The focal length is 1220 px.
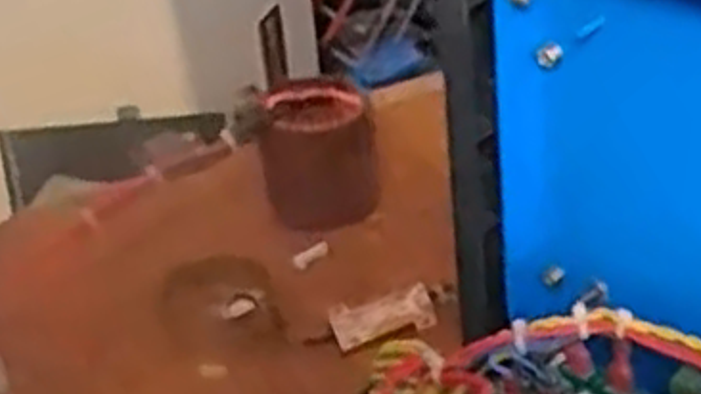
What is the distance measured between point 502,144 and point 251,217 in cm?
24.9

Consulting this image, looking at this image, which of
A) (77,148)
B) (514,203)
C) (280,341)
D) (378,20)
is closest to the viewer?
(514,203)

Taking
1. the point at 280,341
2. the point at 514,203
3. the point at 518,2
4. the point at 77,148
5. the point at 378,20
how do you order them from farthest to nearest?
1. the point at 378,20
2. the point at 77,148
3. the point at 280,341
4. the point at 514,203
5. the point at 518,2

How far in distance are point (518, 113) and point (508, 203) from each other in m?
0.045

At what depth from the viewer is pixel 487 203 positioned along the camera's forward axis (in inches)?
20.16

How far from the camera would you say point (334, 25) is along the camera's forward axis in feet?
6.661

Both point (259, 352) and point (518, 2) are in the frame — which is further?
point (259, 352)

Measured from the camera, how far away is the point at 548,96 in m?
0.467

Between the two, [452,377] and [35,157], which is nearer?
[452,377]

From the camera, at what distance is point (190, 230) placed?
0.683 m

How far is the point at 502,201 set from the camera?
496 millimetres

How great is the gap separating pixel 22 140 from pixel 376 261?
897 millimetres

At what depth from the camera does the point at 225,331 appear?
608 mm

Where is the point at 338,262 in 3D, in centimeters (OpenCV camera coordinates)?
(-0.7, 3.8, 71.2)

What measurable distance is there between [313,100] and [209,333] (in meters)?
0.159

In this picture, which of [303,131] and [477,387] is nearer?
[477,387]

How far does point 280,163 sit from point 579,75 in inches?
10.04

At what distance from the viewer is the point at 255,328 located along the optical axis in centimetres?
61.1

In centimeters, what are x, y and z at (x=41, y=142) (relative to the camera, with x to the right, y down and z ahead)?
(-37.6, -6.6, 152.0)

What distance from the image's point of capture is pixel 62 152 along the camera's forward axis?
1523mm

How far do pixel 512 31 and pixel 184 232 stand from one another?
29.6cm

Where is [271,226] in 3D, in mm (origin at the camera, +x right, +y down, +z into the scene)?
(-45, 17, 703)

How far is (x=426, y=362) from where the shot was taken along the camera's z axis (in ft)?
1.465
